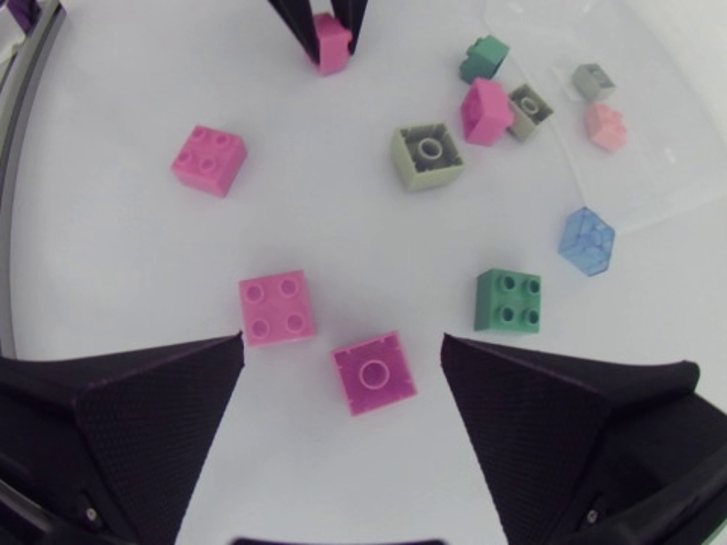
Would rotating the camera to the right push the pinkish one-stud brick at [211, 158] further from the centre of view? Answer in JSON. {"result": "yes"}
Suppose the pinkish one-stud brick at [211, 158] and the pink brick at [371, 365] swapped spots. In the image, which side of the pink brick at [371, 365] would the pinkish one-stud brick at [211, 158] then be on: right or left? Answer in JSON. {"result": "right"}
